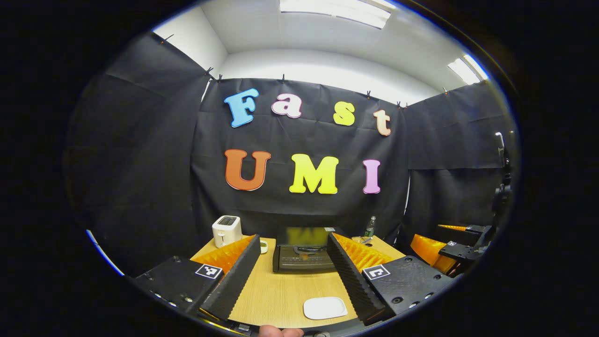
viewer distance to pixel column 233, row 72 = 927 millimeters.
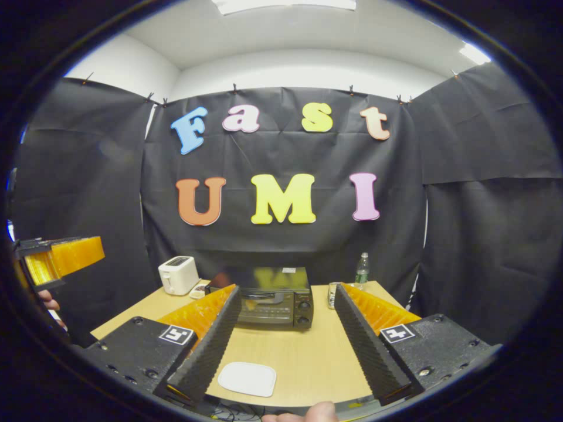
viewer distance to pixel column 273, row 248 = 987 millimeters.
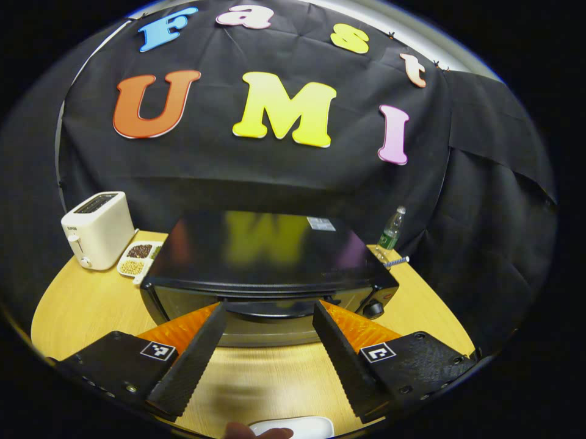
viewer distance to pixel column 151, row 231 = 540 millimeters.
